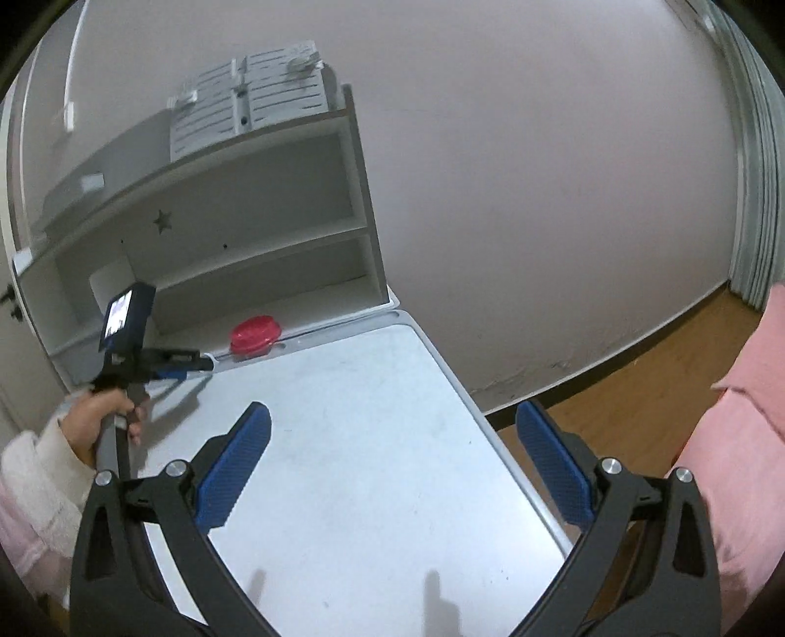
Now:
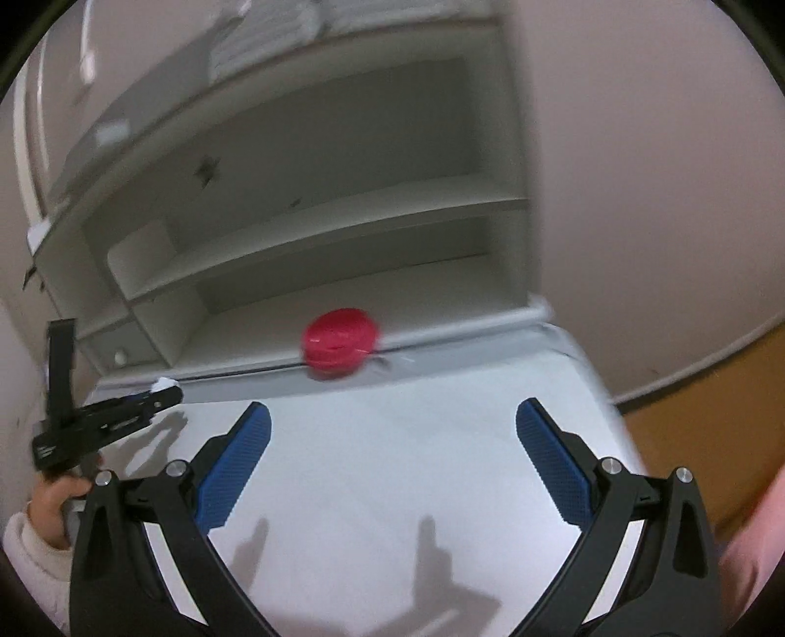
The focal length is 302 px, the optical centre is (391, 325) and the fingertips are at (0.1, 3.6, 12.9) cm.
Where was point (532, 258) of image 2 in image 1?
[380, 266]
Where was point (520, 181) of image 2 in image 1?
[365, 215]
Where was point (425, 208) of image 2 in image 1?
[310, 238]
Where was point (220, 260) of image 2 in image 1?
[170, 284]
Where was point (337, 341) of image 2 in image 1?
[252, 334]
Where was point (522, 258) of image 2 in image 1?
[376, 268]
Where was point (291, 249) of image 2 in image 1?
[220, 273]
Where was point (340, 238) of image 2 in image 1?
[252, 262]
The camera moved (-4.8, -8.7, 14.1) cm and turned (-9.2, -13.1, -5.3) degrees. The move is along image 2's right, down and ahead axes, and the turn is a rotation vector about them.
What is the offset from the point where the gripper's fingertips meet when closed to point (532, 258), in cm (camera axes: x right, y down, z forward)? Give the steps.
Match in image 1: (380, 266)
Lens distortion: too large to triangulate
Estimated depth: about 28.8 cm
Right of the camera: about 14.8 cm
Down from the camera: about -7.0 cm
Offset = (right, down, depth) - fingertips = (14.8, -7.0, 28.8) - (0.1, 3.6, 12.9) = (14.7, -10.6, 15.9) cm
Would the fingertips close on that exact spot? no
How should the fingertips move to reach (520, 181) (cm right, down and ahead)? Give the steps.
Match in image 1: (365, 215)
Lens distortion: too large to triangulate
Estimated depth: about 25.0 cm
Right of the camera: about 12.5 cm
Down from the camera: about -14.0 cm
Offset = (right, down, depth) - fingertips = (12.5, -14.0, 25.0) - (0.1, 3.6, 12.9) = (12.4, -17.6, 12.1) cm
Would the fingertips close on that exact spot? no
